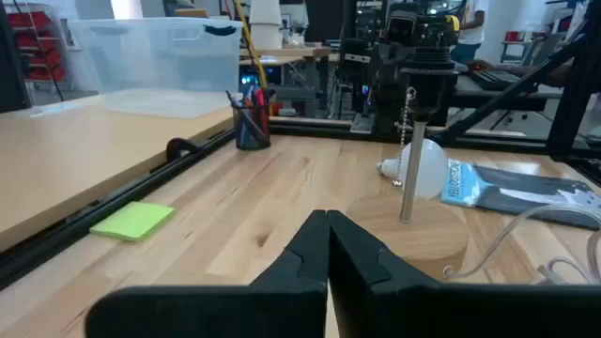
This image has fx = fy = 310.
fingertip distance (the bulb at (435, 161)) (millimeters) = 421
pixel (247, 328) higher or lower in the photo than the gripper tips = lower
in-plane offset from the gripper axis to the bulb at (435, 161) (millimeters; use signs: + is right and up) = (197, -92)
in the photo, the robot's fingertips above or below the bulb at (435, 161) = below
